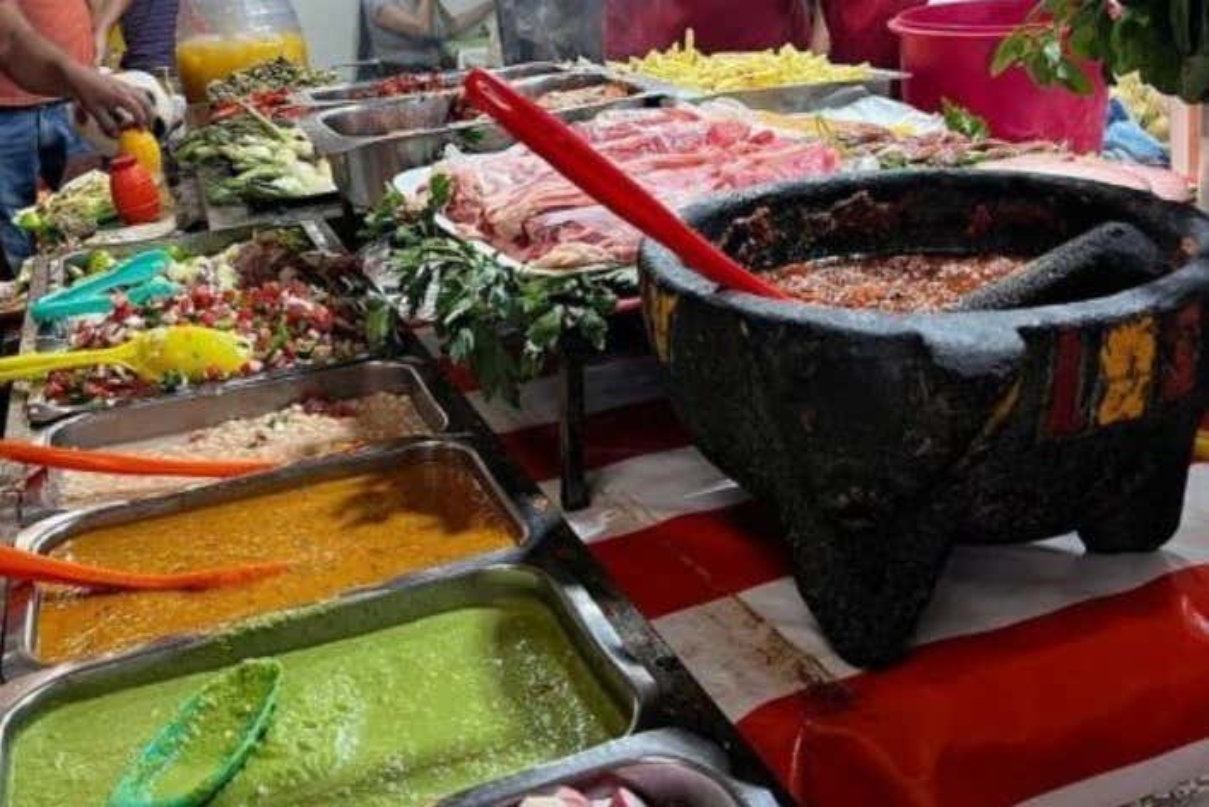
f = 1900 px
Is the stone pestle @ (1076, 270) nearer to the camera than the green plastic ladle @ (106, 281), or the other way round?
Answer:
stone pestle
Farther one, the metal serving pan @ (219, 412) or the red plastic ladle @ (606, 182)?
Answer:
metal serving pan
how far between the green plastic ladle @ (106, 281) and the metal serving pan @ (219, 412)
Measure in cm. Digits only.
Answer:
30.9
